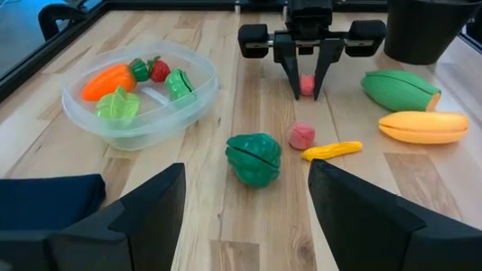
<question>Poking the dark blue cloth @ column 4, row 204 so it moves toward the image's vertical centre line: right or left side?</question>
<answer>left</answer>
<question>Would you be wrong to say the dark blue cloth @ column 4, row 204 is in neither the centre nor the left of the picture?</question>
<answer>yes</answer>
